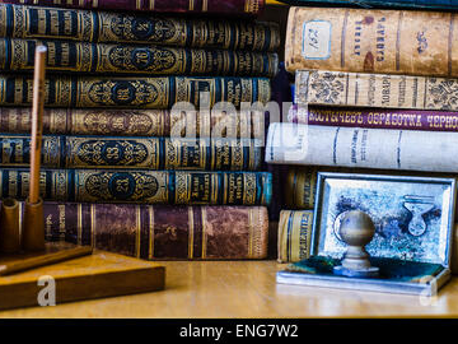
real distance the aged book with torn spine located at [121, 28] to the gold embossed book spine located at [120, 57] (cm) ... 2.5
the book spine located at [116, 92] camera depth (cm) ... 97.7
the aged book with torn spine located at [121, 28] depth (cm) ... 97.1
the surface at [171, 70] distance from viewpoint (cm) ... 98.9
